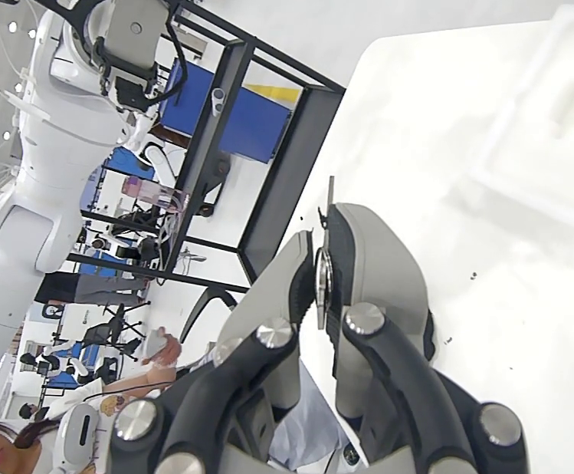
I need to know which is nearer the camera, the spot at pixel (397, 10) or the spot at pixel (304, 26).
Pretty sure it's the spot at pixel (397, 10).

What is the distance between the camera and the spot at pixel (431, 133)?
It's about 1.7 feet away.

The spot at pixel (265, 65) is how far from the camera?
It's 4.3 feet away.

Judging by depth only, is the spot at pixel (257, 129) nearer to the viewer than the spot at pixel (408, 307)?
no

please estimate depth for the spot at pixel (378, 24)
5.9 feet or so.

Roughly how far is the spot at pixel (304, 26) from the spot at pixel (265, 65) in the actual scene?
About 5.6 feet apart.

